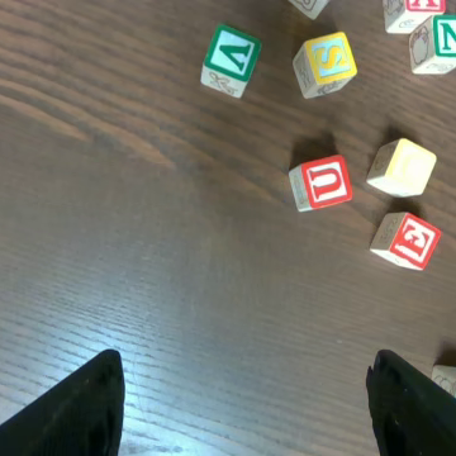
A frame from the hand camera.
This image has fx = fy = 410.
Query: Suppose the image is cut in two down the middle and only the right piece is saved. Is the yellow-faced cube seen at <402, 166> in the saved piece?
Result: yes
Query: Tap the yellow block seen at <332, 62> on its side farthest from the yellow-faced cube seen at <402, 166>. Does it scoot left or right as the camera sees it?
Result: right
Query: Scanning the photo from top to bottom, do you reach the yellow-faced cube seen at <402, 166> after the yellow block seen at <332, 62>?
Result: yes
